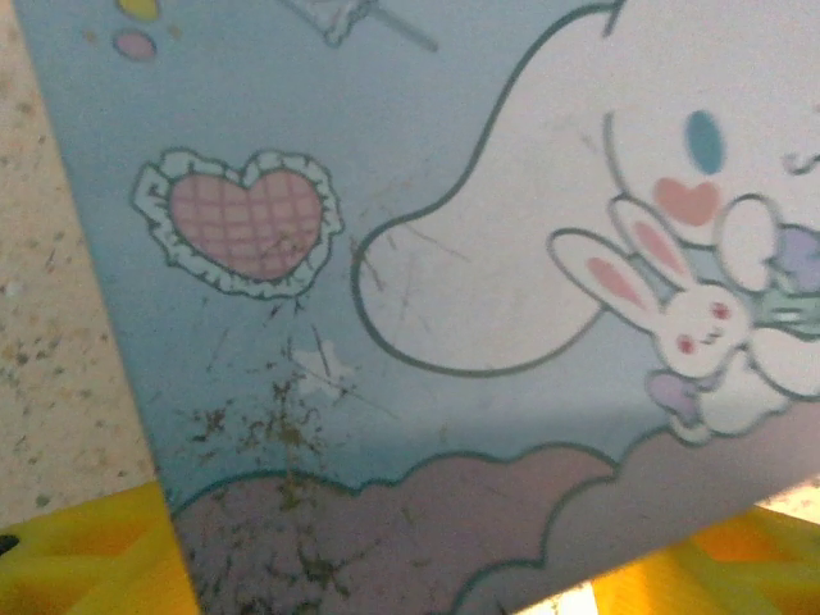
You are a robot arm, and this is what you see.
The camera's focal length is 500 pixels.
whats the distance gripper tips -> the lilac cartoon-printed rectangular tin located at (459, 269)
53 millimeters
